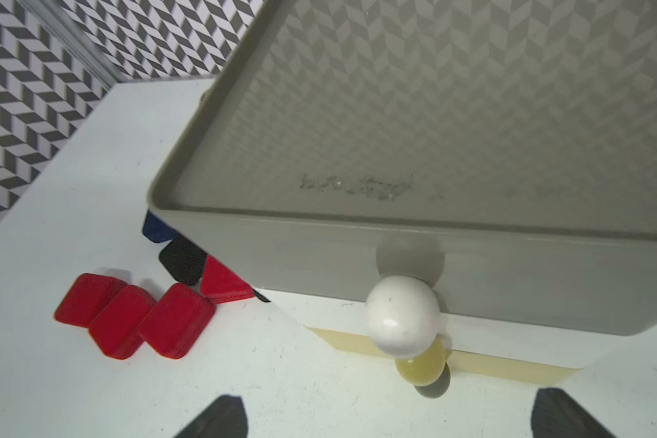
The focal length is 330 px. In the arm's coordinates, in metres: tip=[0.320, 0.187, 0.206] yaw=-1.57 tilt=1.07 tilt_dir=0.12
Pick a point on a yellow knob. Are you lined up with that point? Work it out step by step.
Yellow knob: pixel (421, 367)
Spot straight below the gripper: (428, 435)
Offset right in the picture ≈ 0.005 m, ignoring height (the point only appears left of the landing spot because of the viewpoint)
Offset up in the picture ≈ 0.026 m
Picture right, in the arm's axes = (cos(yaw), sin(yaw)) = (cos(-1.57), sin(-1.57)) = (0.001, -1.000)
Picture up, in the arm's axes = (-sin(yaw), cos(yaw)) = (1.000, 0.001)
Move = offset right × picture right + offset up × picture up = 0.005 × (0.001, -1.000) + 0.026 × (1.000, 0.001) = (0.026, -0.005) m
New position = tip + move = (0.320, 0.187) + (0.026, -0.005) = (0.346, 0.182) m
Distance to move = √(0.026² + (-0.005)²) = 0.026 m
Lined up (within 0.02 m)? 0.026 ≥ 0.02, so no
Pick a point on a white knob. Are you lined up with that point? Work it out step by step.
White knob: pixel (403, 315)
Spot straight below the gripper: (428, 435)
Offset right in the picture ≈ 0.006 m, ignoring height (the point only appears left of the landing spot because of the viewpoint)
Offset up in the picture ≈ 0.027 m
Picture right, in the arm's axes = (cos(yaw), sin(yaw)) = (cos(-1.57), sin(-1.57)) = (0.001, -1.000)
Picture up, in the arm's axes = (-sin(yaw), cos(yaw)) = (1.000, 0.001)
Move = offset right × picture right + offset up × picture up = 0.006 × (0.001, -1.000) + 0.027 × (1.000, 0.001) = (0.027, -0.006) m
New position = tip + move = (0.320, 0.187) + (0.027, -0.006) = (0.347, 0.181) m
Distance to move = √(0.027² + (-0.006)²) = 0.028 m
Lined up (within 0.02 m)? 0.028 ≥ 0.02, so no
